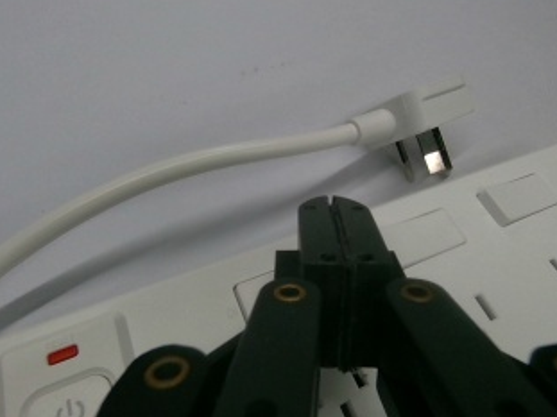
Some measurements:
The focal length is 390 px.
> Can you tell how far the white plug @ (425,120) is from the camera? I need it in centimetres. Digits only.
13.8
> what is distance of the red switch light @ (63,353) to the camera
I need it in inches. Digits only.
3.7
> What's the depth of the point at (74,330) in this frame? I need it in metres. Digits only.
0.097
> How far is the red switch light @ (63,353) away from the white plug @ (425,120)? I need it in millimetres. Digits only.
131
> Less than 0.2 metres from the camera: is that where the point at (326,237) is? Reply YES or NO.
YES
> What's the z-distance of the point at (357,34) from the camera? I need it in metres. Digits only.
0.217
